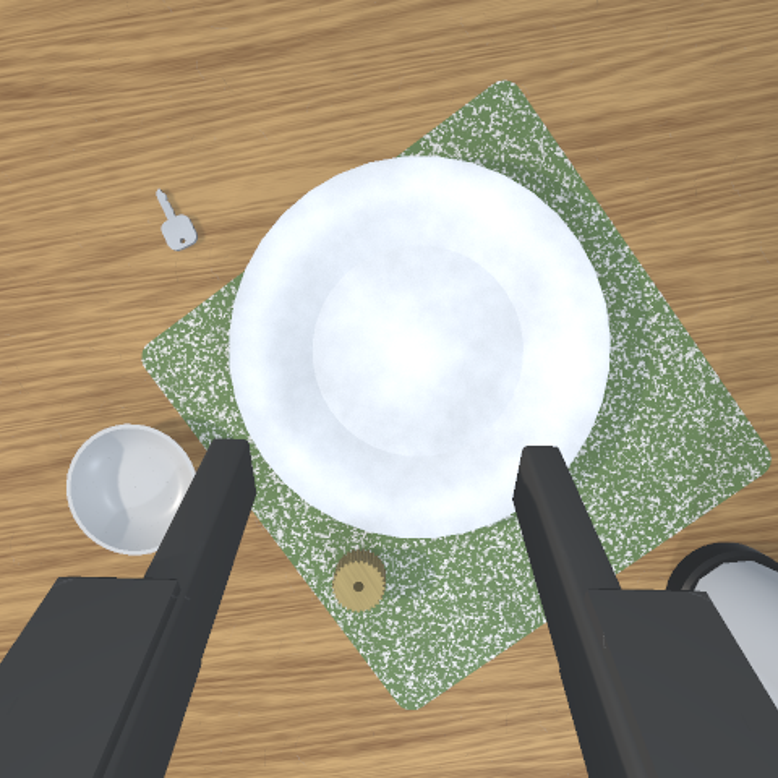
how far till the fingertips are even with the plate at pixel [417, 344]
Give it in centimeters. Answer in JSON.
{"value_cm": 24.7}
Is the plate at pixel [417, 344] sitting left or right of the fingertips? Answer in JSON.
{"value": "right"}
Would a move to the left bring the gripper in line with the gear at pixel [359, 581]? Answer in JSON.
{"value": true}
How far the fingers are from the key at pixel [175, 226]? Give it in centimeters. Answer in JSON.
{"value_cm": 32.8}
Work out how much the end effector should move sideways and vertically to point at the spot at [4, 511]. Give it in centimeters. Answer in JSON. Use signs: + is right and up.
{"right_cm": -29.8, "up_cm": -20.8}
